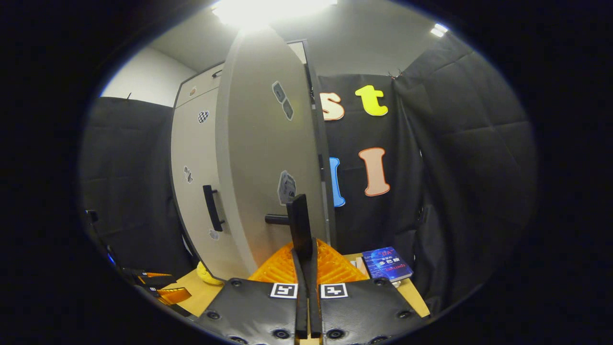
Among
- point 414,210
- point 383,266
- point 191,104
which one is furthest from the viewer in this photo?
point 414,210

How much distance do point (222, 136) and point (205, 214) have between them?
40.7 centimetres

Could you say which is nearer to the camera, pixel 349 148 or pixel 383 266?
pixel 383 266

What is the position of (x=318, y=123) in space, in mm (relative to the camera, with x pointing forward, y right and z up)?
(306, 23, 124)

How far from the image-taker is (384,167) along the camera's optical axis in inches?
32.41

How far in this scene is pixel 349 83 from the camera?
0.819 meters

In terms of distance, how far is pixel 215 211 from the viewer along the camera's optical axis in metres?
0.349

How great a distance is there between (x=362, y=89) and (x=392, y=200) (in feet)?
2.737

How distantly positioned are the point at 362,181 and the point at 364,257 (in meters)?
0.466

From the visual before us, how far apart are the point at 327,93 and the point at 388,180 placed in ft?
2.321

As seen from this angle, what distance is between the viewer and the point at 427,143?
629mm

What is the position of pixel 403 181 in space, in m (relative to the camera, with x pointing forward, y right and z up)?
(0.804, 0.586, -0.040)

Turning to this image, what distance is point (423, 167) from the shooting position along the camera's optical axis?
0.709 m

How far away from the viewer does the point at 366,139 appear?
82.5 cm

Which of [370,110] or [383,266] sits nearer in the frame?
[383,266]

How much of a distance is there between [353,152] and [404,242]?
2.463 ft

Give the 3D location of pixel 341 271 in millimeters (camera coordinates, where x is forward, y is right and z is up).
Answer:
(80, 22, -72)

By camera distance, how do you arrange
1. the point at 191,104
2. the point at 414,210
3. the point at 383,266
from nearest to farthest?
the point at 191,104 → the point at 383,266 → the point at 414,210

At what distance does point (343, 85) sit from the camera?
821 millimetres

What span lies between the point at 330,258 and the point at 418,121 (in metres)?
0.948

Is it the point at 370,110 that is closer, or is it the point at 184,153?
the point at 184,153

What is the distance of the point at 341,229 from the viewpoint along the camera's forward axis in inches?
33.69

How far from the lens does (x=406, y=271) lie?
39.8cm
